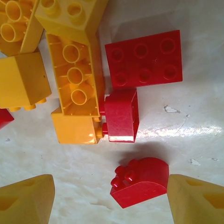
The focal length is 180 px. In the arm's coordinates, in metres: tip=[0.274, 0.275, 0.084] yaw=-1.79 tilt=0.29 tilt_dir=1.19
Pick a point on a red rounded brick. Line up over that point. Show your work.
Red rounded brick: at (140, 181)
Going straight down, the gripper lands at: (127, 140)
Error right in the picture ≈ 0.011 m
Error up in the picture ≈ -0.037 m
Picture right, in the arm's axes = (cos(yaw), sin(yaw)) = (cos(-1.79), sin(-1.79)) = (-0.217, -0.976)
Picture up, in the arm's axes = (-sin(yaw), cos(yaw)) = (0.976, -0.217)
Move = error right × picture right + error up × picture up = 0.011 × (-0.217, -0.976) + (-0.037) × (0.976, -0.217) = (-0.038, -0.003) m
Target = tip + move = (0.274, 0.275) + (-0.038, -0.003) = (0.236, 0.272) m
Distance to move = √((-0.038)² + (-0.003)²) = 0.038 m
Lined up before the move (within 0.02 m)? 0.038 ≥ 0.02, so no
